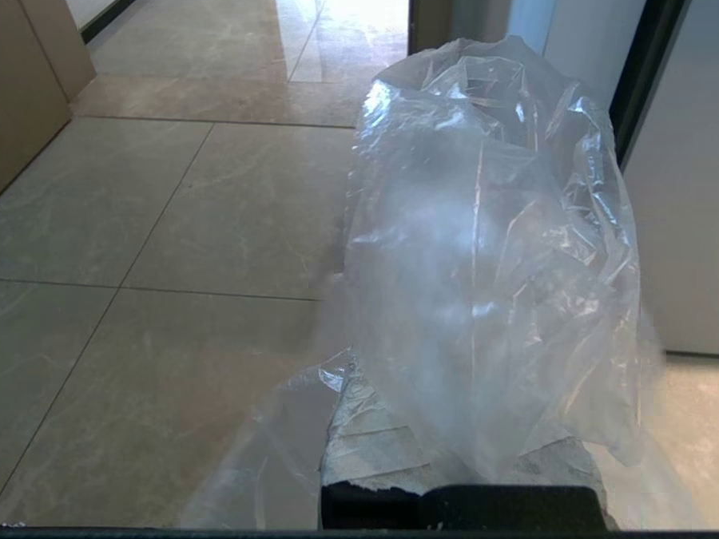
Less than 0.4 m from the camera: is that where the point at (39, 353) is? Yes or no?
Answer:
no
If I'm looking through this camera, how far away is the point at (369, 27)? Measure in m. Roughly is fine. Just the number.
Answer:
1.88
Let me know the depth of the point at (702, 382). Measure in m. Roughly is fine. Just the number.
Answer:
0.83
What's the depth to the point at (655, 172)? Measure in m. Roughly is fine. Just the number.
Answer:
0.61
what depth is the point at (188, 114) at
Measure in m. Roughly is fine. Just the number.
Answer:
1.47
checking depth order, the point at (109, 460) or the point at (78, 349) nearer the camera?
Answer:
point at (109, 460)
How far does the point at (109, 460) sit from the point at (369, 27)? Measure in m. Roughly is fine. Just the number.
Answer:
1.66
